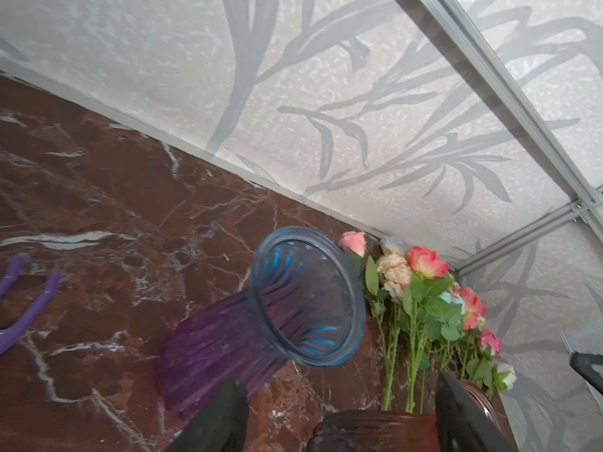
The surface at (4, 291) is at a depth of 0.313 m.
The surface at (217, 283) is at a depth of 0.435 m.
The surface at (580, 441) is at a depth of 0.607 m.
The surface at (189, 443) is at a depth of 0.072 m.
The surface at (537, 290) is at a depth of 0.751 m.
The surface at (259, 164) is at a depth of 0.592 m.
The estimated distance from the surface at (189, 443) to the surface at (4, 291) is 0.341 m.
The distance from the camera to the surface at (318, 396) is 0.438 m.
